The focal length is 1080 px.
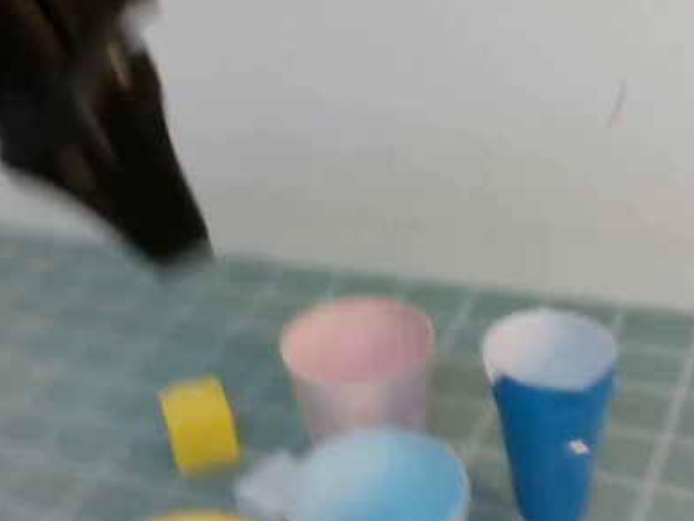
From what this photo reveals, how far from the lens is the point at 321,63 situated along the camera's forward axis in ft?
2.14

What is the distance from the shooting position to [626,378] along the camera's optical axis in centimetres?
58.5

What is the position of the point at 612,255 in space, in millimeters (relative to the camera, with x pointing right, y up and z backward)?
(155, 3, -637)

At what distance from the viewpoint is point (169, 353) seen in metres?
0.66

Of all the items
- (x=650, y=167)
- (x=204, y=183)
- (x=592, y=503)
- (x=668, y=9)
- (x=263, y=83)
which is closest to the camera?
(x=592, y=503)

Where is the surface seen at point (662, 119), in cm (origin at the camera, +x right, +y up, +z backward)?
(16.7, 7.5, -58.4)

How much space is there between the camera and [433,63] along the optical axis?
62.3cm

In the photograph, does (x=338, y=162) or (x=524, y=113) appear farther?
(x=338, y=162)

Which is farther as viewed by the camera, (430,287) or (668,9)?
(430,287)

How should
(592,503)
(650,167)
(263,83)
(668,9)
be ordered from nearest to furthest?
(592,503) < (668,9) < (650,167) < (263,83)

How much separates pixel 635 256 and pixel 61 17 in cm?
45.1

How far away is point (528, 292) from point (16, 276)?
35.8 centimetres

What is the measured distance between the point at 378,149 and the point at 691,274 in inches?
7.79

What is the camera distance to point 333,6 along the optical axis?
0.63m

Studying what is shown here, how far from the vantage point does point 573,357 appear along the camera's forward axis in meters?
0.43

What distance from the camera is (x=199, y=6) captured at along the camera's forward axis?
0.67 metres

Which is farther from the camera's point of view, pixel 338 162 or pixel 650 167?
pixel 338 162

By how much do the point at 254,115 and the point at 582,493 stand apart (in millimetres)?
344

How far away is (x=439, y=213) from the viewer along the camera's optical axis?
672 mm

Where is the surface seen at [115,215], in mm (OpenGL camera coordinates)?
(-59, 11, -275)

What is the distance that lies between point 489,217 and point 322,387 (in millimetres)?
213

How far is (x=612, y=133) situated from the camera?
600mm

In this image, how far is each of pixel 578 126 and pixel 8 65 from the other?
41.3cm
